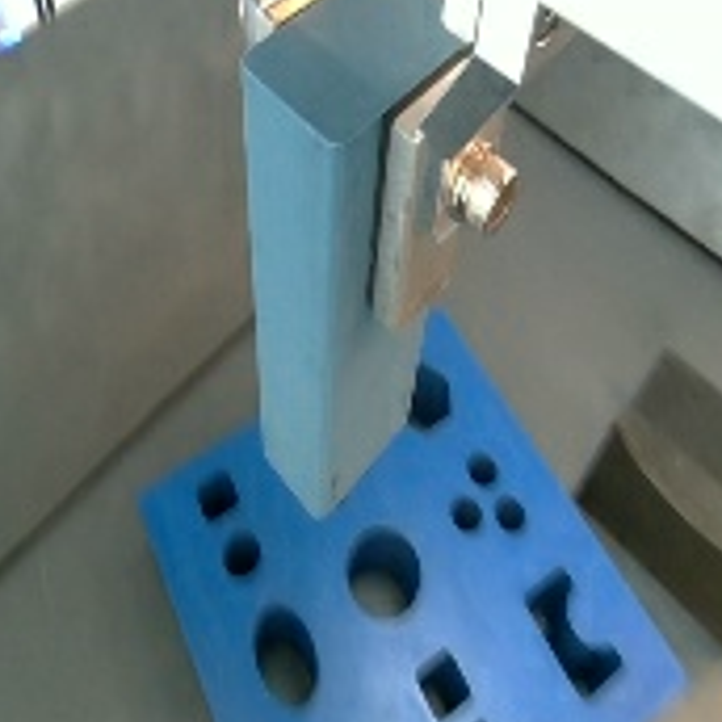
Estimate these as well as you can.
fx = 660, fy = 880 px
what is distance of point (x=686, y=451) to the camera roughly 0.474 m
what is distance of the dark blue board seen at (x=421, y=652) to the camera roughly 0.357 m
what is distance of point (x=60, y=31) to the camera roughly 0.409 m
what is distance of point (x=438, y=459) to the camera roughly 0.412 m
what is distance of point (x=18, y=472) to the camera roughly 0.407 m
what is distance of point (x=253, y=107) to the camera roughly 0.127 m
